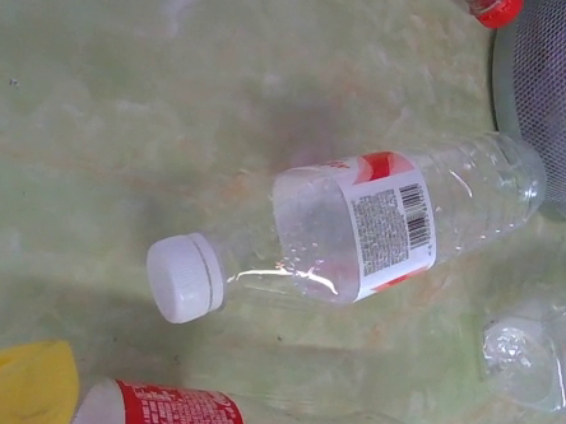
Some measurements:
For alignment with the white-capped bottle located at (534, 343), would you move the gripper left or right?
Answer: My answer: right.
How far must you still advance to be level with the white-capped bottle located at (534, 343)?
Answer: 6.2 inches more.
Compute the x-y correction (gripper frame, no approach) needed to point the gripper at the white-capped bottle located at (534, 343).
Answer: The gripper should go 5.2 inches to the right and 6.7 inches down.
